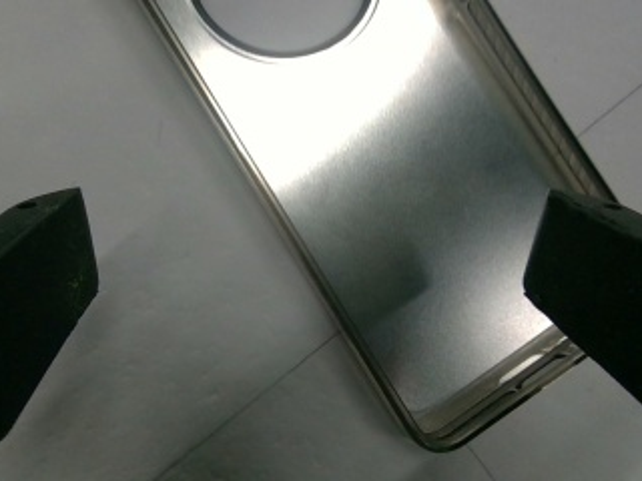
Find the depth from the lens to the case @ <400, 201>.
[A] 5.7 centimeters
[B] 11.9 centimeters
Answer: B
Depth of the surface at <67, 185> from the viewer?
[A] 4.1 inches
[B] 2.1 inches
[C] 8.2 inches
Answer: A
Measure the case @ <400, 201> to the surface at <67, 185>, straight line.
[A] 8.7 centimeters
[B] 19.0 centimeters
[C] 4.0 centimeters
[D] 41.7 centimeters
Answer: A
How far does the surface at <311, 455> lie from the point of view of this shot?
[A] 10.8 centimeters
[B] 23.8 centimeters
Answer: A
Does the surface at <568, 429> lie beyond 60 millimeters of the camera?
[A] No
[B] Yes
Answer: B
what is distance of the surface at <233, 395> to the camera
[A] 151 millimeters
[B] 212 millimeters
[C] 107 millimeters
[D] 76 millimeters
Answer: C
